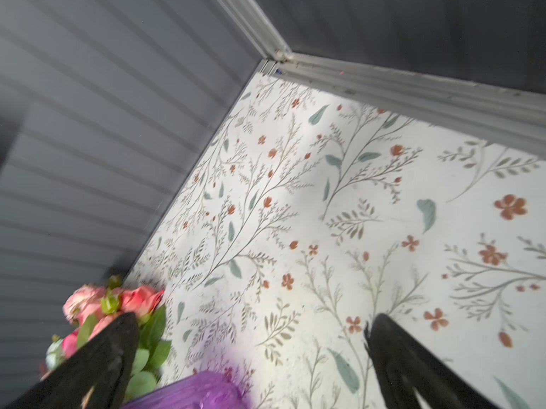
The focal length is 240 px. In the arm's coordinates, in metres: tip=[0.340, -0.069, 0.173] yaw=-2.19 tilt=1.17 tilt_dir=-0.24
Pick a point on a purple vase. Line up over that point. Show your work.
Purple vase: at (220, 395)
Spot straight below the gripper: (379, 338)
Error right in the image: about -0.163 m
Error up in the image: about -0.044 m
Image right, in the arm's axes = (cos(yaw), sin(yaw)) = (cos(-2.19), sin(-2.19)) = (-0.580, -0.814)
Image up, in the arm's axes = (-sin(yaw), cos(yaw)) = (0.814, -0.580)
Move = error right * image right + error up * image up = -0.163 * (-0.580, -0.814) + (-0.044) * (0.814, -0.580) = (0.059, 0.158) m
Goal = tip + move = (0.340, -0.069) + (0.059, 0.158) = (0.399, 0.089) m
Length of the move = sqrt(0.059^2 + 0.158^2) = 0.169 m
Lined up before moving (within 0.02 m)? 0.169 >= 0.02, so no
